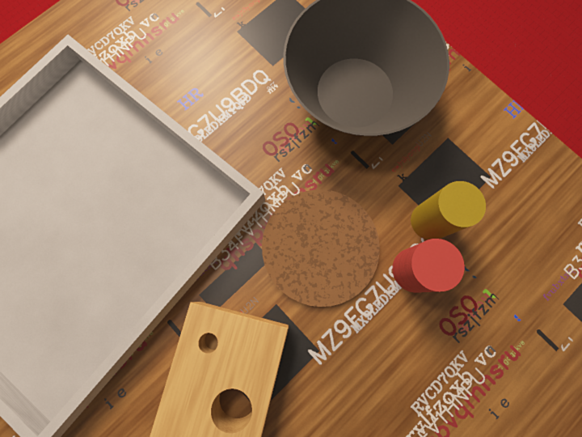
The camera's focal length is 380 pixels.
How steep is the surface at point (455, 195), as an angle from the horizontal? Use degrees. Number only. 0
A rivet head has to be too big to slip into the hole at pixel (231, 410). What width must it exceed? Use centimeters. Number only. 2.8
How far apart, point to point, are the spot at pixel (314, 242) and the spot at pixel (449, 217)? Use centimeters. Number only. 10.3
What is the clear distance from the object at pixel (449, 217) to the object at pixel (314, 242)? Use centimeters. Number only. 3.0
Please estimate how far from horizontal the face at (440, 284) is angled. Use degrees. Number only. 0
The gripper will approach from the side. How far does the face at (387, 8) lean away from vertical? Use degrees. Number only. 28
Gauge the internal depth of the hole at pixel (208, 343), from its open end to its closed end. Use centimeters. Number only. 2.0
